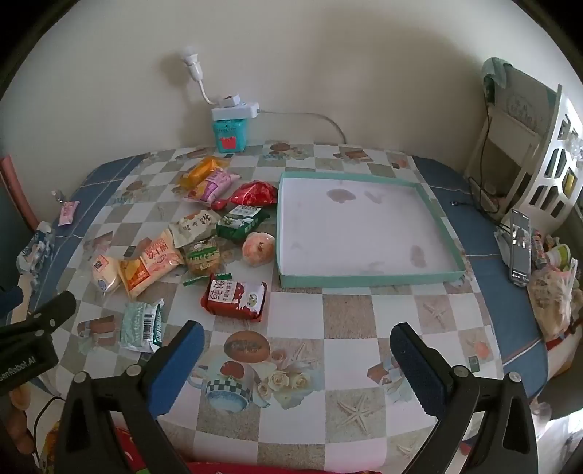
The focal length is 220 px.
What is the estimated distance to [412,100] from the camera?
0.444m

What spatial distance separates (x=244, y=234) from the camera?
320 mm

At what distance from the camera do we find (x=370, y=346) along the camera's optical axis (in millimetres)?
241

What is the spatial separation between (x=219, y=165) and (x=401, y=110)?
50.6 centimetres

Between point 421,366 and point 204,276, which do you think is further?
point 204,276

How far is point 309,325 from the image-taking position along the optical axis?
0.259 m

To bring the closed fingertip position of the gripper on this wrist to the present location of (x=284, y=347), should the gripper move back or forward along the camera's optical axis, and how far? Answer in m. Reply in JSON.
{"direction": "forward", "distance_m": 0.111}

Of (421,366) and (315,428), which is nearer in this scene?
(421,366)

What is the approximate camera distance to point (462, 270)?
288 mm

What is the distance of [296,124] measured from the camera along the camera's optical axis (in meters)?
0.530

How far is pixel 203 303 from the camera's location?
0.242 m

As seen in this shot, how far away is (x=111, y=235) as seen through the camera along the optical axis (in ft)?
1.102

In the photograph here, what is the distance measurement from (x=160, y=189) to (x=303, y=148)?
0.370m

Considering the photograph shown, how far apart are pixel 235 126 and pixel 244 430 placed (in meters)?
0.573

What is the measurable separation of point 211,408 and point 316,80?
66.5 cm

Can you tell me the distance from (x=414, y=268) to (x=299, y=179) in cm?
26.3

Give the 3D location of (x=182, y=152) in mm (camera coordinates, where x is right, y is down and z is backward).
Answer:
(-325, -300, -534)

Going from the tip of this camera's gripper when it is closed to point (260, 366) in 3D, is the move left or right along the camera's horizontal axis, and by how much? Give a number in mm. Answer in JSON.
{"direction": "left", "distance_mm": 40}

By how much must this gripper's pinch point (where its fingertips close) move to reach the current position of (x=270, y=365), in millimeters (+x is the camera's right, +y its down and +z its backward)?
(-28, 83, -96)

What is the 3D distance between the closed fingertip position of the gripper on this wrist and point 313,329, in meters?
0.137

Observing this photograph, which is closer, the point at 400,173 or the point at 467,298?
the point at 467,298

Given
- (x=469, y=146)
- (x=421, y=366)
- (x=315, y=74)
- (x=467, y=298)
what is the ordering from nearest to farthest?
(x=421, y=366), (x=467, y=298), (x=315, y=74), (x=469, y=146)

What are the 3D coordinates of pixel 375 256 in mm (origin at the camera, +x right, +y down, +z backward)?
(121, 0, -323)

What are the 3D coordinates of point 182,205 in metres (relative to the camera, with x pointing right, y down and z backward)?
(-0.219, -0.099, -0.387)

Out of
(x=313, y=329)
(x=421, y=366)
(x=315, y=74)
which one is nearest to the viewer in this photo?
(x=421, y=366)

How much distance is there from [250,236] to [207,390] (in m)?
0.209

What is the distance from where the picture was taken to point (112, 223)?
1.170ft
